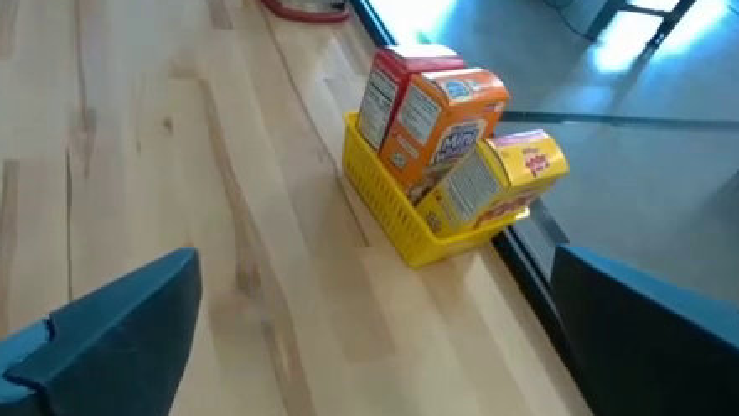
**Question:** Left or right: which way must the jaws travel to line up with the yellow basket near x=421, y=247?
**Answer:** Hmm, right.

**Question:** how far do I still have to push forward to be even with the yellow basket
**Answer:** I'd say 29.6cm.

